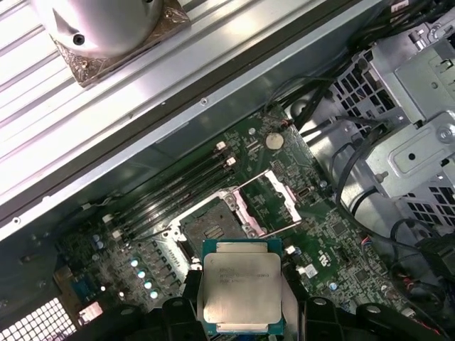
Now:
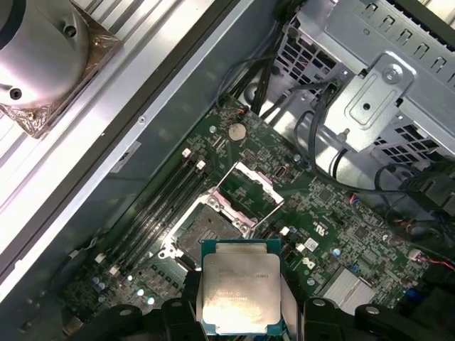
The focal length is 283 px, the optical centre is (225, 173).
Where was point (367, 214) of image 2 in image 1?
[373, 260]
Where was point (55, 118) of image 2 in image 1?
[106, 73]
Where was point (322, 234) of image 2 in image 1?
[324, 265]
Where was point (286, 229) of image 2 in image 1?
[292, 249]
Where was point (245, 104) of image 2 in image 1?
[290, 117]
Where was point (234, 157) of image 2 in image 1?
[263, 164]
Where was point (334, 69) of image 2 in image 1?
[390, 112]
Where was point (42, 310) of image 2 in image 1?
[41, 250]
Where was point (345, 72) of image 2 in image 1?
[401, 118]
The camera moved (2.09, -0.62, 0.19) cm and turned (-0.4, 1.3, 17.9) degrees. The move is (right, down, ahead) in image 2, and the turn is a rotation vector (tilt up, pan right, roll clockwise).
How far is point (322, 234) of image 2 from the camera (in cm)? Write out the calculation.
In image 1: (324, 265)
Lens distortion: small
Without the rotation = (324, 265) rotated by (0.4, -1.3, -17.9) degrees = (340, 229)
Parallax in x = 340 - 322 = 18 px
Pixels from centre = 340 - 225 = 115 px
Depth = (focal length × move right - pixels from centre × move ahead) / parallax = (283 × 2.09 - 115 × 0.19) / 18 = (591.47 - 21.85) / 18 = 569.62 / 18 = 31.6 cm
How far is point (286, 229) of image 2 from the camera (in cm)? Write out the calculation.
In image 1: (292, 249)
Lens distortion: small
Without the rotation = (292, 249) rotated by (0.4, -1.3, -17.9) degrees = (305, 223)
Parallax in x = 305 - 286 = 19 px
Pixels from centre = 305 - 225 = 80 px
Depth = (focal length × move right - pixels from centre × move ahead) / parallax = (283 × 2.09 - 80 × 0.19) / 19 = (591.47 - 15.2) / 19 = 576.27 / 19 = 30.3 cm
